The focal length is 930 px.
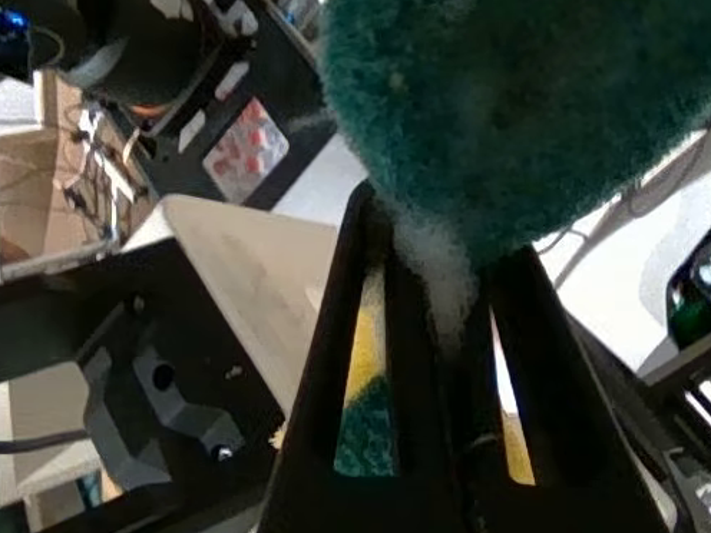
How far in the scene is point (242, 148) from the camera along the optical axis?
61.1 cm

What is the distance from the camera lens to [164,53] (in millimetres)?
590

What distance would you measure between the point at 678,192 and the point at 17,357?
3.016 ft

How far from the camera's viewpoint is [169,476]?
27.4 centimetres

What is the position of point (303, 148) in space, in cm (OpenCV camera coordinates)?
(-3.3, -7.4, 57.3)

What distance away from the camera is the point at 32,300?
0.899 ft

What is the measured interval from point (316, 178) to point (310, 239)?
0.194 meters

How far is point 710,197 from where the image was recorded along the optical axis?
1.033 metres

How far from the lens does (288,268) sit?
0.342 meters

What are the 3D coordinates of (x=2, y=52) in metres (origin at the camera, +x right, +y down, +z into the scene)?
(-0.198, -0.120, 0.509)

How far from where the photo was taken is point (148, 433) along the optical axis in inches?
10.96

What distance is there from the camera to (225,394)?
0.887ft

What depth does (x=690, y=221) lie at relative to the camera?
106.1 centimetres

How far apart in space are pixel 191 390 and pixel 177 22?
1.254 ft

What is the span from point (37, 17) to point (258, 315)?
0.292 meters

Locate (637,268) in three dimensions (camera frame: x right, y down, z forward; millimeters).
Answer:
(341, 2, 1132)
